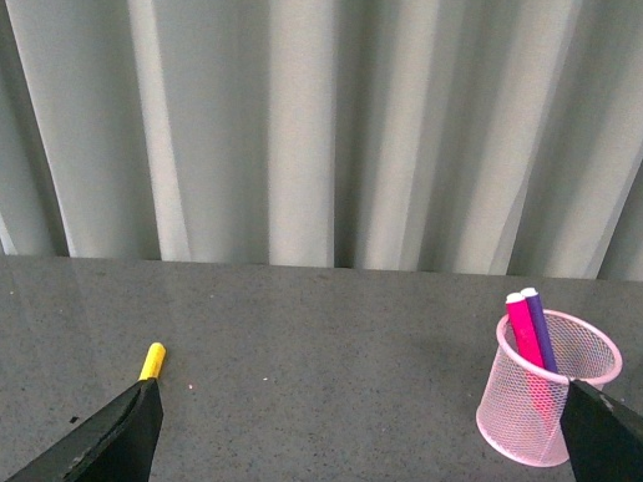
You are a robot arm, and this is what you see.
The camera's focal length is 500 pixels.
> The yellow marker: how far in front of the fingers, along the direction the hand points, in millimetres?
About 291 millimetres.
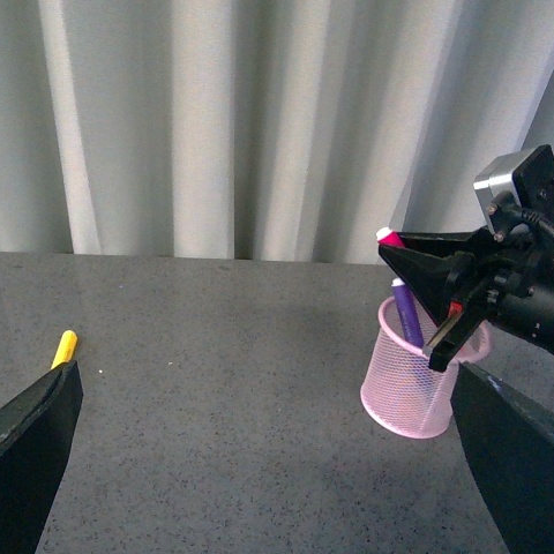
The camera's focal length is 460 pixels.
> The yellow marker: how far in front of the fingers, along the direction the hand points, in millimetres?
About 303 millimetres.
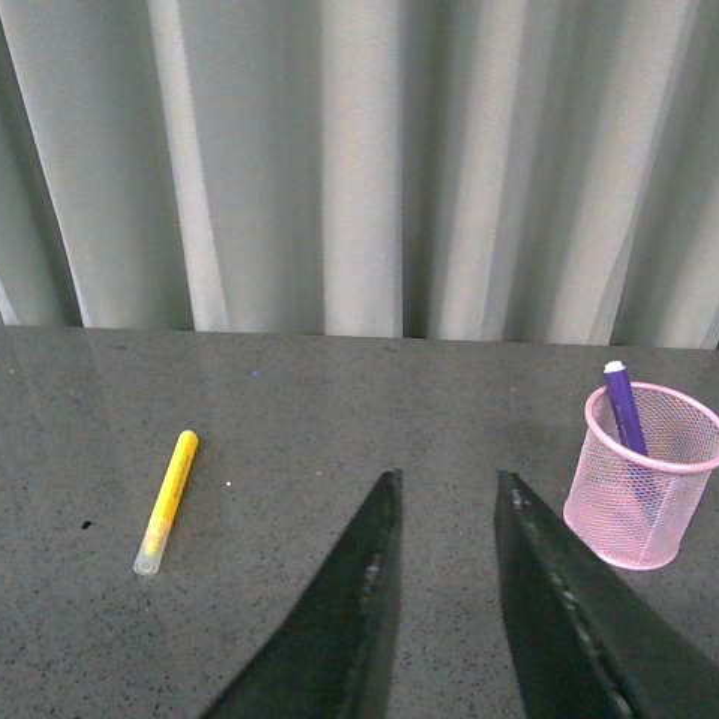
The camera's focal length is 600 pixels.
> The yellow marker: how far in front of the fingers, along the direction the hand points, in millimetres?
About 247 millimetres.
